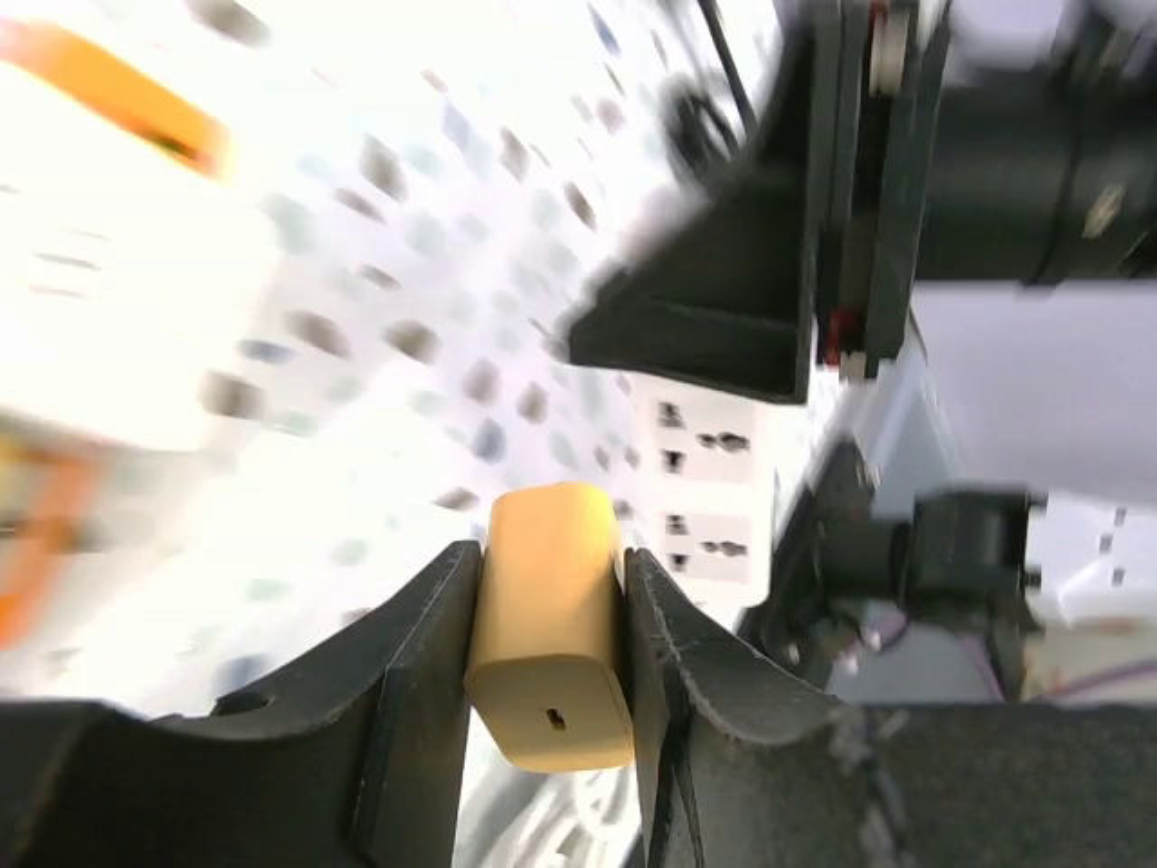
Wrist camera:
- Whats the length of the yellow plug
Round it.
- around 5 centimeters
